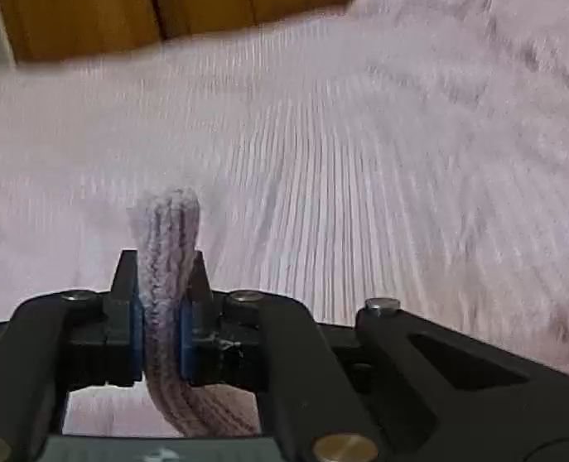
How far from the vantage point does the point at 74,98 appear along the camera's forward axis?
42.52 inches

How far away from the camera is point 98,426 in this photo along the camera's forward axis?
0.317m

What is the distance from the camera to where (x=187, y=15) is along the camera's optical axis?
9.411 ft

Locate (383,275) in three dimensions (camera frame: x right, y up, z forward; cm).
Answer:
(6.9, -3.1, 42.0)

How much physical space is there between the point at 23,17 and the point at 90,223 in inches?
130.63

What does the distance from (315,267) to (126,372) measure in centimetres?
34.8

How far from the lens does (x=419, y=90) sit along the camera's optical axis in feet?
2.451

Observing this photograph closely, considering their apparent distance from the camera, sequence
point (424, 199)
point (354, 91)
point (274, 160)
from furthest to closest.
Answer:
point (354, 91)
point (274, 160)
point (424, 199)

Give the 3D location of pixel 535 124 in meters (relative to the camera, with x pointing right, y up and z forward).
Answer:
(0.253, 0.094, 0.572)

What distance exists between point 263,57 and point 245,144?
17.95 inches

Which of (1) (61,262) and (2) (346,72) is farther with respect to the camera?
(2) (346,72)

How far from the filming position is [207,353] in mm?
104

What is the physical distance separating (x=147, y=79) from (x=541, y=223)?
0.880 metres

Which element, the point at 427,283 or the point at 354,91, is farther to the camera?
the point at 354,91

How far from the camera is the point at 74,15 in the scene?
3256mm

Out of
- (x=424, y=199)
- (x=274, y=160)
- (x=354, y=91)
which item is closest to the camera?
(x=424, y=199)

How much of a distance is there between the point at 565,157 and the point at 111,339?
482mm

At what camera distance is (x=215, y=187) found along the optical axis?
59.5cm

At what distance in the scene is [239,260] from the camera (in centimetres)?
46.9

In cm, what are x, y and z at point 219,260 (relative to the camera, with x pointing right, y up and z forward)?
(-4.9, -2.3, 47.6)

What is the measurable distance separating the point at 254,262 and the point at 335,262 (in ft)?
0.205

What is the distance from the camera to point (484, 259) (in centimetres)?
40.8
